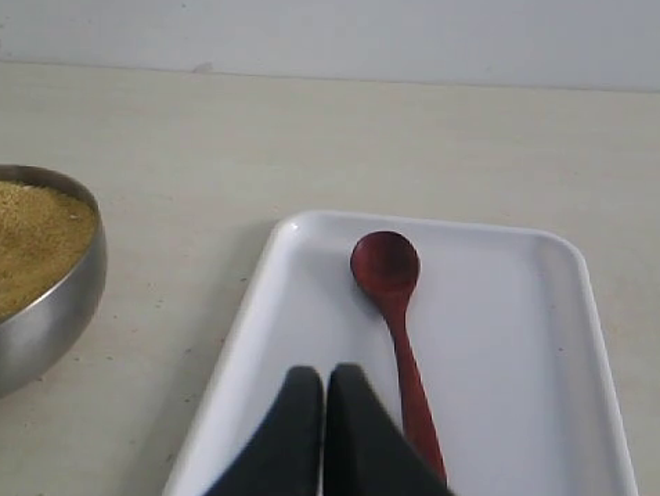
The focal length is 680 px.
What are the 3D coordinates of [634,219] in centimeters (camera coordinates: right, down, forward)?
(21.1, -2.0, 47.4)

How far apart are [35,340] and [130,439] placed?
0.220 feet

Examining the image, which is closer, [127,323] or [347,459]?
[347,459]

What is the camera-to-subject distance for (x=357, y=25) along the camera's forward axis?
2.072 feet

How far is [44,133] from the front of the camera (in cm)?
57.6

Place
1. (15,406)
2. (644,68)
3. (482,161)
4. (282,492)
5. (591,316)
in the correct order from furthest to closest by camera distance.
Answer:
(644,68) → (482,161) → (591,316) → (15,406) → (282,492)

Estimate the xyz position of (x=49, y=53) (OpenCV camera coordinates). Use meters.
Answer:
(-0.282, -0.196, 0.687)

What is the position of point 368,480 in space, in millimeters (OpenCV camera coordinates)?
(5, 27, 81)

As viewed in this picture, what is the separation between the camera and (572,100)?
0.625 m

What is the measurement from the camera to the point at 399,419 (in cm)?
33.8

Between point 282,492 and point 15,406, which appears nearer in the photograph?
point 282,492

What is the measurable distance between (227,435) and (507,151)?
0.337 metres

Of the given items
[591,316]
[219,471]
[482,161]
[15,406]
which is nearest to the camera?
[219,471]

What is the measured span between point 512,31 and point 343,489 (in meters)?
0.597

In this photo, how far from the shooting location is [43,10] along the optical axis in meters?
0.659

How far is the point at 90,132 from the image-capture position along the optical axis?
0.578 meters

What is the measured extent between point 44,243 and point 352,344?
170 millimetres

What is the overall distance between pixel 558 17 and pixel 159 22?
14.54 inches

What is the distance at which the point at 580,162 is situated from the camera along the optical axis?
1.759 feet

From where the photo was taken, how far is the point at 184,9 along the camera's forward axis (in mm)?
642

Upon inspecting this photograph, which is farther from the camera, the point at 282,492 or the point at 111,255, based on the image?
the point at 111,255

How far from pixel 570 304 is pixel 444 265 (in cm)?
7.8

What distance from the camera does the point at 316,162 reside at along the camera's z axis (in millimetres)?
537
